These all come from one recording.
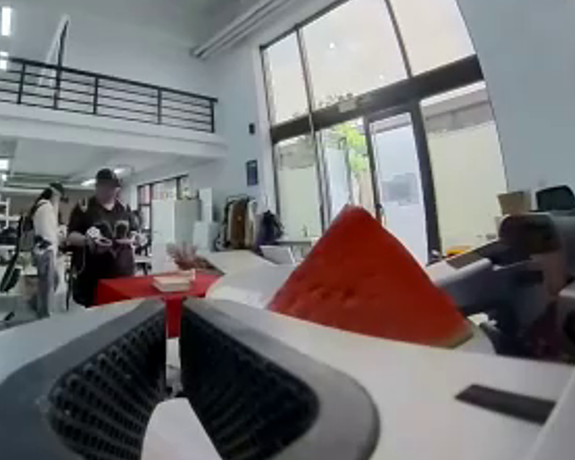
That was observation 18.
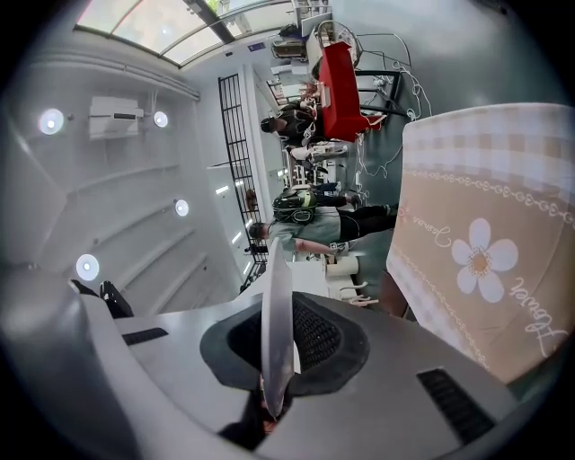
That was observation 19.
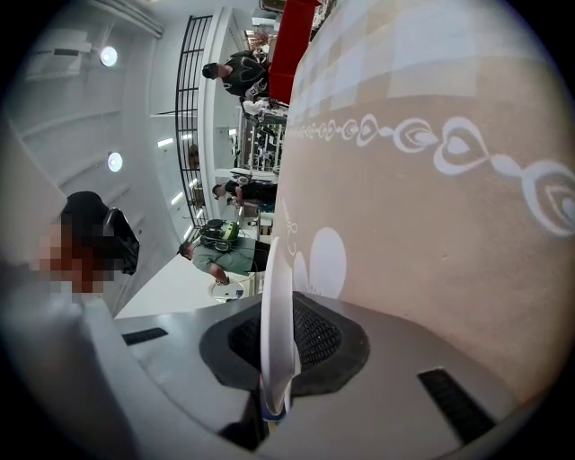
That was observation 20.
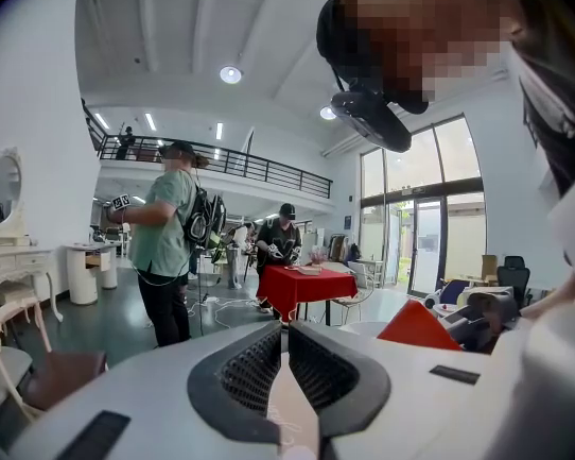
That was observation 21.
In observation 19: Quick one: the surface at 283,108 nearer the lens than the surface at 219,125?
Yep.
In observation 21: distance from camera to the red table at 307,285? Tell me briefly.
125cm, roughly.
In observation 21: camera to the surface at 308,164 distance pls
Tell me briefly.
Looks like 589cm.
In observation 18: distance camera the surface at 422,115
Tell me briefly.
Looks like 414cm.
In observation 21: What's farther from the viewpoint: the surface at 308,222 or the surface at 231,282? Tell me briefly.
the surface at 308,222
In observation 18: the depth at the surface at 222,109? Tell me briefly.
Roughly 598cm from the viewpoint.
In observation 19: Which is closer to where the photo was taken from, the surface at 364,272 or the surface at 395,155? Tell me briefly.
The surface at 395,155 is closest.
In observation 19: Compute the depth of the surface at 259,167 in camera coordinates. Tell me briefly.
About 433cm.
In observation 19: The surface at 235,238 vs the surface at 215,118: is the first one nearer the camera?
Nope.
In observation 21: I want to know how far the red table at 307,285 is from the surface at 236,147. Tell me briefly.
Just about 720cm.
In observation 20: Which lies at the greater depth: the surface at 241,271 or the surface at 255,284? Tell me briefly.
The surface at 255,284 is deeper.
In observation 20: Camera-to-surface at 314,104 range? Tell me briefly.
About 14cm.
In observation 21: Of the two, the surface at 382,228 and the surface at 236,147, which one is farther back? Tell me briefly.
The surface at 236,147, I'd say.
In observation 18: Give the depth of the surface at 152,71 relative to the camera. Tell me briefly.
About 516cm from the camera.
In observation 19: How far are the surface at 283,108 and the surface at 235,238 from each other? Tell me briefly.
Somewhere around 697cm.
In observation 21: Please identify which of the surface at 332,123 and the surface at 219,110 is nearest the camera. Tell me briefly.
Closer: the surface at 219,110
